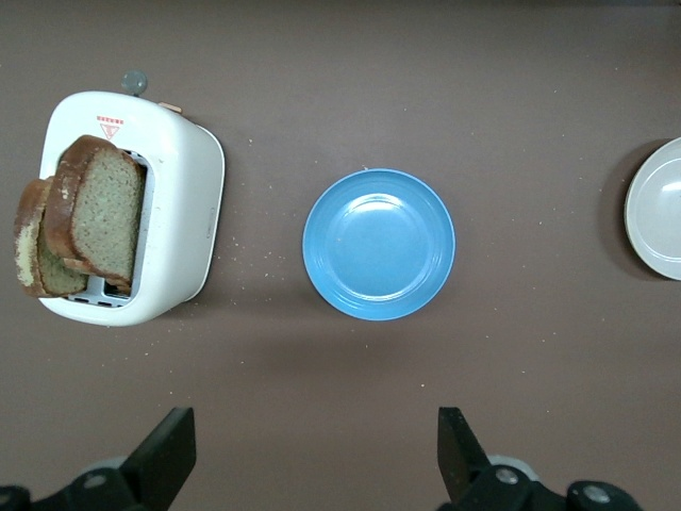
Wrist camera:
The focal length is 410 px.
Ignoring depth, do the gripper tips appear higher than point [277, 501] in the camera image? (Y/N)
Y.
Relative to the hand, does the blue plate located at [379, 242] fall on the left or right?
Right.
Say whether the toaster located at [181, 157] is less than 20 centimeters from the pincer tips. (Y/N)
N.
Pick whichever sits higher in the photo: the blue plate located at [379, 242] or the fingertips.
The blue plate located at [379, 242].
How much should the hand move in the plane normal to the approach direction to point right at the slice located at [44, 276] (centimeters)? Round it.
23 centimeters left / 3 centimeters up.
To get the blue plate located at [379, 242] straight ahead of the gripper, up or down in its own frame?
Up.
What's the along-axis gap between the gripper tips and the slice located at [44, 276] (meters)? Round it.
0.17 meters.
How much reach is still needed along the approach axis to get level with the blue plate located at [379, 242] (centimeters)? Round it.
39 centimeters.
